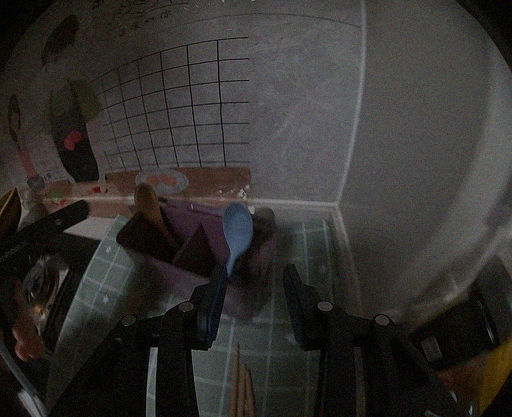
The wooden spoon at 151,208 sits 24.0 cm from the camera.
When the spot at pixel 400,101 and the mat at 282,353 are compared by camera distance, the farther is the mat at 282,353.
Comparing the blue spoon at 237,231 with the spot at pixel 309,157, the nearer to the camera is the blue spoon at 237,231.
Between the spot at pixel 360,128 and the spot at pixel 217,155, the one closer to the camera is the spot at pixel 360,128.
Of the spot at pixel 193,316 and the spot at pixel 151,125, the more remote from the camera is the spot at pixel 151,125.
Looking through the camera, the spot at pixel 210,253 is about 26.6 cm away.
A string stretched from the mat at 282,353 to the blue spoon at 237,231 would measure 16.2 cm.
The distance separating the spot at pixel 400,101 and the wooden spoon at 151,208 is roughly 31.3 cm.
